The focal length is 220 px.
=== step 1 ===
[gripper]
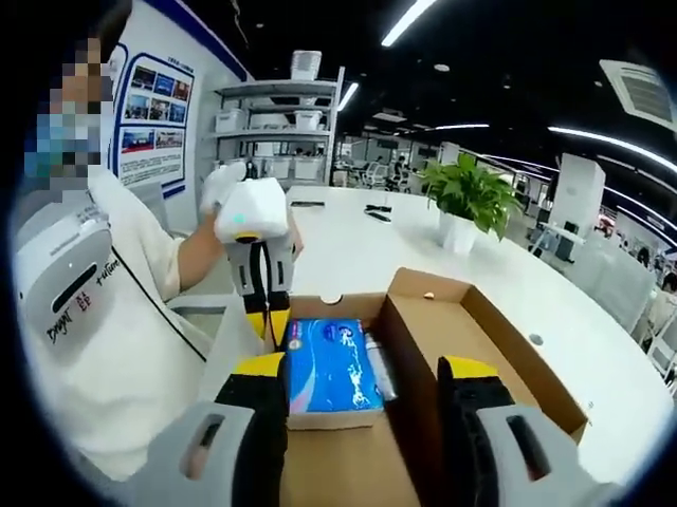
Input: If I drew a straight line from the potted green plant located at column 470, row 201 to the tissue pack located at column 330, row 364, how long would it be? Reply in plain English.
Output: Taking depth into account, the potted green plant located at column 470, row 201 and the tissue pack located at column 330, row 364 are 61.3 cm apart.
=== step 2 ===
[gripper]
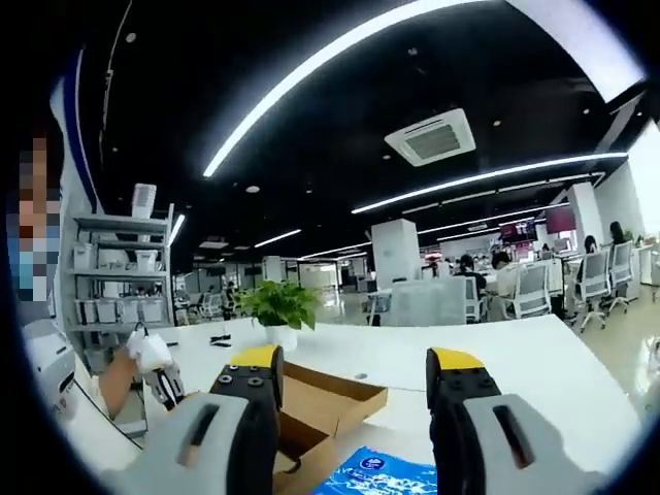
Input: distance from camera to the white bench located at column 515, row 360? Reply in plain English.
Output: The white bench located at column 515, row 360 lies at roughly 42.5 cm from the camera.
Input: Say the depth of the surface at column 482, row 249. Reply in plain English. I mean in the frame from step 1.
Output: Relative to the camera, the surface at column 482, row 249 sits at a depth of 80.7 cm.
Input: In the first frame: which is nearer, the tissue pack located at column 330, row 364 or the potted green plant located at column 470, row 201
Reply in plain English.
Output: Between the tissue pack located at column 330, row 364 and the potted green plant located at column 470, row 201, the one closer to the camera is the tissue pack.
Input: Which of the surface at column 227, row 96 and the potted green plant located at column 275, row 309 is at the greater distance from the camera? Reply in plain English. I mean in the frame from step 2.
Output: For the surface at column 227, row 96 versus the potted green plant located at column 275, row 309, the deeper object is the surface at column 227, row 96.
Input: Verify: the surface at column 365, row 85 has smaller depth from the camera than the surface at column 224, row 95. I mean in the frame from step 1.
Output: No
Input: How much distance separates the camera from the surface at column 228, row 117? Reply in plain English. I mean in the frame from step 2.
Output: From the lens, the surface at column 228, row 117 is about 174.0 cm away.
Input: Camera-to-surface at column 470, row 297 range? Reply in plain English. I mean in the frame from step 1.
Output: The surface at column 470, row 297 has a depth from the camera of 33.9 cm.
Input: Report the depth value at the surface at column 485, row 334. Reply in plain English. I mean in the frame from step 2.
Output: Seen from the camera, the surface at column 485, row 334 lies at a depth of 71.3 cm.
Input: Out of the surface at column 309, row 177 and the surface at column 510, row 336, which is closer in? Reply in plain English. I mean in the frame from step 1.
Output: Of the surface at column 309, row 177 and the surface at column 510, row 336, the camera is closer to the surface at column 510, row 336.
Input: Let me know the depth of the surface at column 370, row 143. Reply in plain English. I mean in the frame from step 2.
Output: Relative to the camera, the surface at column 370, row 143 sits at a depth of 256.5 cm.
